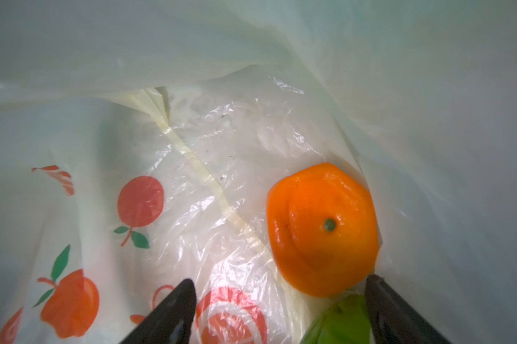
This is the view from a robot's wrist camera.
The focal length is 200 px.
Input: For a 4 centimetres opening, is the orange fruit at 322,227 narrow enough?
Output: no
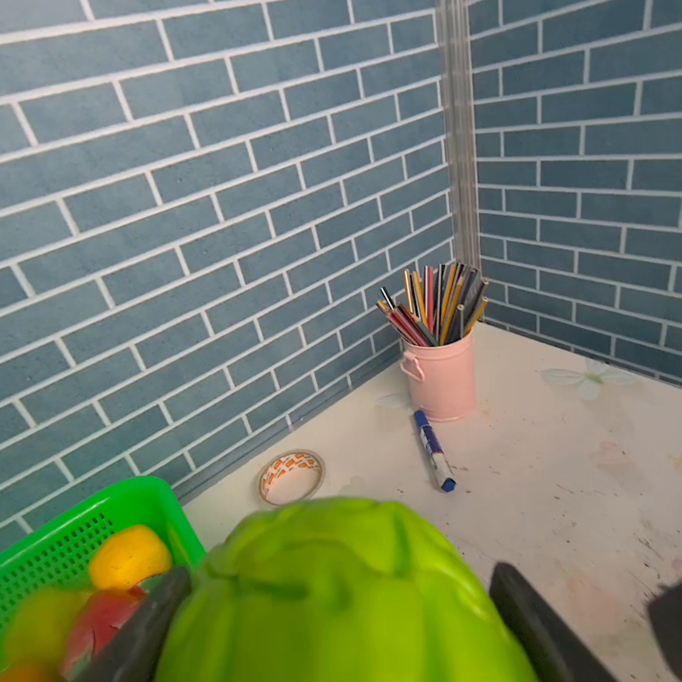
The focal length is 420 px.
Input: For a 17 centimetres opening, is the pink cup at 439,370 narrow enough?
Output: yes
